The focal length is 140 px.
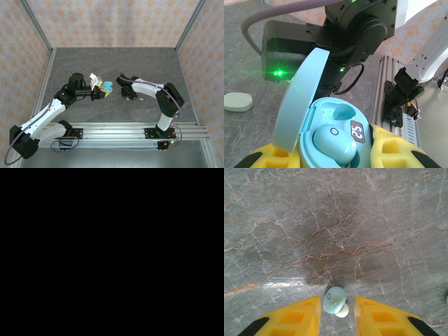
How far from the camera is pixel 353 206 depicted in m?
0.094

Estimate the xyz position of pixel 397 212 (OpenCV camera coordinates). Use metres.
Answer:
(0.042, -0.027, 0.096)

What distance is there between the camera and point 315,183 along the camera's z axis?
9.0 centimetres

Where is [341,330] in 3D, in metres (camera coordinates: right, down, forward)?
(0.004, 0.073, 0.124)

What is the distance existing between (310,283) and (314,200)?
63 mm

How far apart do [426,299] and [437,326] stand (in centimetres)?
3.2

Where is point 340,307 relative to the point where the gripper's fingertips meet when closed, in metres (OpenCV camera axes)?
(0.002, 0.007, 0.008)

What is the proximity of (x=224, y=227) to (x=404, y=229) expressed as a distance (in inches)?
5.07

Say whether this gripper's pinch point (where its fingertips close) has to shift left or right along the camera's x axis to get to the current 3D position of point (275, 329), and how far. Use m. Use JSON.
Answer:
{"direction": "left", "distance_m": 0.027}

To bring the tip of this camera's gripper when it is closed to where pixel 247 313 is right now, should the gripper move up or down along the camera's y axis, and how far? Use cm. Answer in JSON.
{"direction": "down", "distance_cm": 2.0}

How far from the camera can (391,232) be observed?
0.326ft

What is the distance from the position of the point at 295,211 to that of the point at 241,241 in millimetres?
47

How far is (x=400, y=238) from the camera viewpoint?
0.331 feet

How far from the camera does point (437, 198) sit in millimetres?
93

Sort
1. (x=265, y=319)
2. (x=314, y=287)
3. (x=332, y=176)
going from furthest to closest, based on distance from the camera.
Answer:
(x=314, y=287) > (x=332, y=176) > (x=265, y=319)

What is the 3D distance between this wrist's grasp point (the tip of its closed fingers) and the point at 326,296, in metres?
0.014

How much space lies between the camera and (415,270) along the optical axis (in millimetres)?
108

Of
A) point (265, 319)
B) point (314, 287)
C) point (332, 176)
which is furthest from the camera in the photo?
point (314, 287)

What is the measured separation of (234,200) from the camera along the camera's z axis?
92 millimetres

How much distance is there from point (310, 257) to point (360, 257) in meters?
0.038

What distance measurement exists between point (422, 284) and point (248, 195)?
14.6cm

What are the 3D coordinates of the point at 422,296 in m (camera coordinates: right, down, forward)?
(0.073, 0.038, 0.115)

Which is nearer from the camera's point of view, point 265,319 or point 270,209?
point 265,319

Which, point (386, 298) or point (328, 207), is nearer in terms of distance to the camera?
point (328, 207)

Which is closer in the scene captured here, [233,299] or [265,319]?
[265,319]

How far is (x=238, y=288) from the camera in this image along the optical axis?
0.361 feet

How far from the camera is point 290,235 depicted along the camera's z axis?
0.325ft
